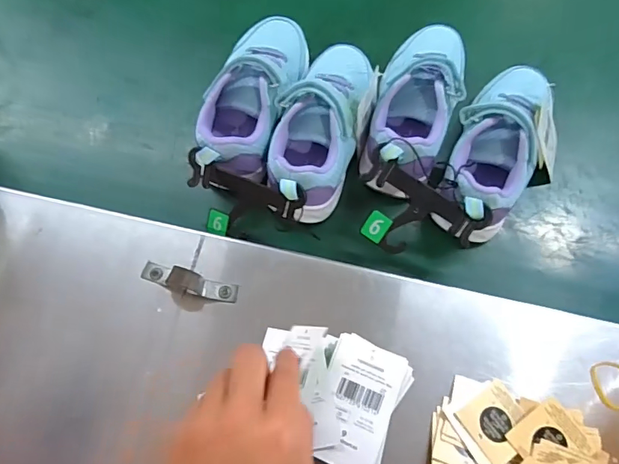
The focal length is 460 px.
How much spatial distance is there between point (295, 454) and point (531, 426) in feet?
0.59

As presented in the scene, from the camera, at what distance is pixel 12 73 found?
0.48m

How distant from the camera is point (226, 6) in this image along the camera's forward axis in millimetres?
514

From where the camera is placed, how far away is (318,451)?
300 millimetres

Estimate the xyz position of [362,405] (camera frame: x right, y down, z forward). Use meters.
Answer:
(0.036, 0.118, 0.313)

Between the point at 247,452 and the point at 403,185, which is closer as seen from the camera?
the point at 247,452

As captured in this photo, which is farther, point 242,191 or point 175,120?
point 175,120

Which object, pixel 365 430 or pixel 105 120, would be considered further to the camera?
pixel 105 120

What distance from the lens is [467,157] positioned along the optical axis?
0.39 m

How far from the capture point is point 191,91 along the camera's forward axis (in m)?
0.47

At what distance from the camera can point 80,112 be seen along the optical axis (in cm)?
46.1

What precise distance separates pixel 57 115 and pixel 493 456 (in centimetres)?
48.4

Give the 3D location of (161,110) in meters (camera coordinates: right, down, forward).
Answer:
(-0.148, -0.121, 0.461)

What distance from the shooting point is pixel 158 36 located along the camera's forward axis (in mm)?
497

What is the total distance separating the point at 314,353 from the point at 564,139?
32.6 centimetres

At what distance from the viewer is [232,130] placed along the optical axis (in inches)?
16.89

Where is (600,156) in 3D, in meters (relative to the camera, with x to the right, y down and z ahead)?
(0.278, -0.072, 0.439)

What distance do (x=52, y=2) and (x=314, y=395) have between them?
1.697 feet

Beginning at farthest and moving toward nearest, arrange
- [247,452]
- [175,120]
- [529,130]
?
1. [175,120]
2. [529,130]
3. [247,452]

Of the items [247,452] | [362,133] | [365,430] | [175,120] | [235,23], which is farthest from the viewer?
[235,23]

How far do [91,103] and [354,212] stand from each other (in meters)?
0.29

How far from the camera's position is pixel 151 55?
48.8cm

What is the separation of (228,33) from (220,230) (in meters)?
0.24
